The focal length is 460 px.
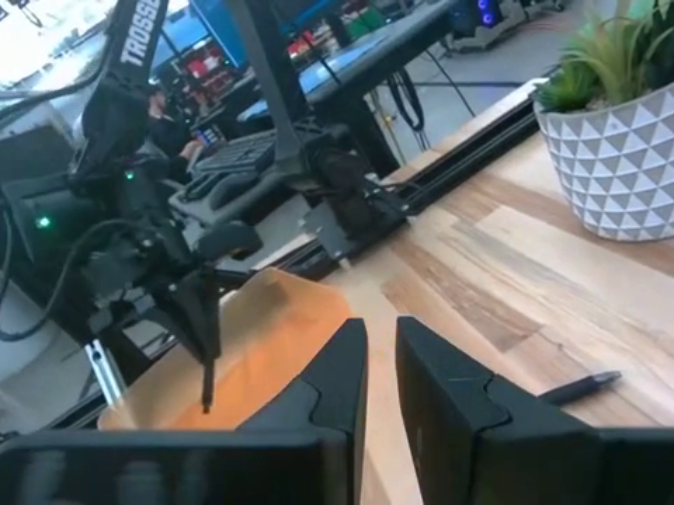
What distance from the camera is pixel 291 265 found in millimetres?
659

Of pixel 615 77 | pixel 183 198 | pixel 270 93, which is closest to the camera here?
pixel 615 77

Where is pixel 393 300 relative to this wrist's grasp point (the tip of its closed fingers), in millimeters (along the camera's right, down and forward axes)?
(52, 34, 391)

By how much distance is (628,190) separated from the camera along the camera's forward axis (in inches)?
13.89

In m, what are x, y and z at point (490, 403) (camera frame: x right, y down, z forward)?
(0.022, 0.021, 0.064)

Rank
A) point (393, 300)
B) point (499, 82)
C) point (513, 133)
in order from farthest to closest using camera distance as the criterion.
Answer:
point (499, 82) → point (513, 133) → point (393, 300)

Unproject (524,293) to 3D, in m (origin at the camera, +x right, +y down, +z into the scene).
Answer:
(0.167, 0.037, 0.404)

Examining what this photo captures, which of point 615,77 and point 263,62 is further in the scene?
point 263,62

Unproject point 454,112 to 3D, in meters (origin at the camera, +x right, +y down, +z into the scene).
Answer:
(0.825, -0.984, 3.206)

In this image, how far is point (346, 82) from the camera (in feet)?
3.244

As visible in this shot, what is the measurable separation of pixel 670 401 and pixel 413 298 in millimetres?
247

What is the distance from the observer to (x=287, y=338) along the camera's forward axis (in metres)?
0.538

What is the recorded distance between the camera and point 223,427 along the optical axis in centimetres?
47.1

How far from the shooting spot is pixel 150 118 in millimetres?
440

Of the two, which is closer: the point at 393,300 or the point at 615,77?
the point at 615,77

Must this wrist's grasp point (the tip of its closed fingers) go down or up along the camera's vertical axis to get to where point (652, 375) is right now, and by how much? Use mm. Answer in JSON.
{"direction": "down", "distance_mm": 60}

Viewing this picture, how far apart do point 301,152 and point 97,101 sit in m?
0.220

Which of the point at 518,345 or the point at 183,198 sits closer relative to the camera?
the point at 518,345

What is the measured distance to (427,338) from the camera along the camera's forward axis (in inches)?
3.58

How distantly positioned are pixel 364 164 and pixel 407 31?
605 mm

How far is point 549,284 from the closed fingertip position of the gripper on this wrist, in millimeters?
338

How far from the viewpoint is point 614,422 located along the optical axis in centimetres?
27.7

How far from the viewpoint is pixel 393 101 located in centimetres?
147.5

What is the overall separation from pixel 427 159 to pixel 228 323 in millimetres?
414

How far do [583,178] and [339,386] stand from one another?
0.374 meters

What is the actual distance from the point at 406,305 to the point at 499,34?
4661 mm

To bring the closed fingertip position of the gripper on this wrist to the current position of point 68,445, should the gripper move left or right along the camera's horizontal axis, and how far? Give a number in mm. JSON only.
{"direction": "left", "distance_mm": 31}
